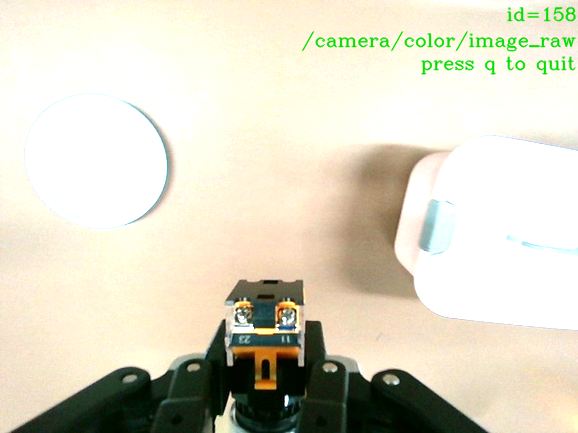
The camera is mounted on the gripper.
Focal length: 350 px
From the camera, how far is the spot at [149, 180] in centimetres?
51.6 cm
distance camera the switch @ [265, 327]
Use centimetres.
12.7 cm
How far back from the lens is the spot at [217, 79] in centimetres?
50.3 cm
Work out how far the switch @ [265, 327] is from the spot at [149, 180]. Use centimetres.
44.8 cm
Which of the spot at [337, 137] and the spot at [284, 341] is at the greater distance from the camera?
the spot at [337, 137]
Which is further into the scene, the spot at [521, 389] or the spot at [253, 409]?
the spot at [521, 389]
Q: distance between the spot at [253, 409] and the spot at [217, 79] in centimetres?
47.1 cm
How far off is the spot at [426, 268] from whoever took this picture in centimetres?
44.0 cm
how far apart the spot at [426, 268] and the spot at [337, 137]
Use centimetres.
23.6 cm
